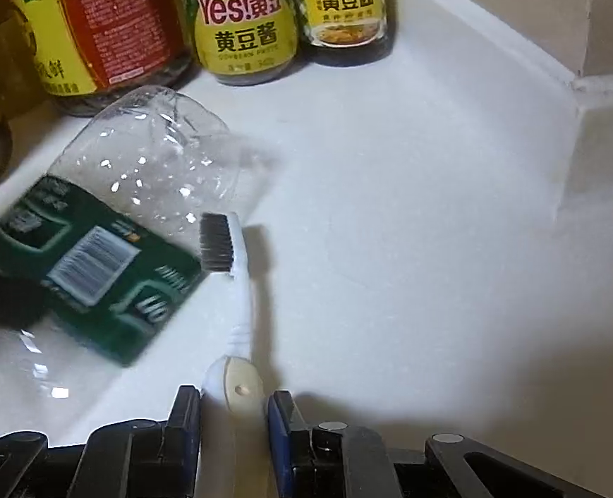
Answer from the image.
Question: How far does the spot at pixel (x=446, y=125) lie from the point of view of this shot? Give it in cm. Number only.
Answer: 28.6

Question: depth of the spot at pixel (x=206, y=73)
Give it in cm. Number only.
Answer: 36.2

Question: The spot at pixel (x=140, y=34) and the spot at pixel (x=206, y=73): distance? Give it in cm. Number only.
Answer: 6.5

Question: What's the distance to the spot at pixel (x=478, y=243) from the camera position? Give it in cm. Number only.
Answer: 22.3

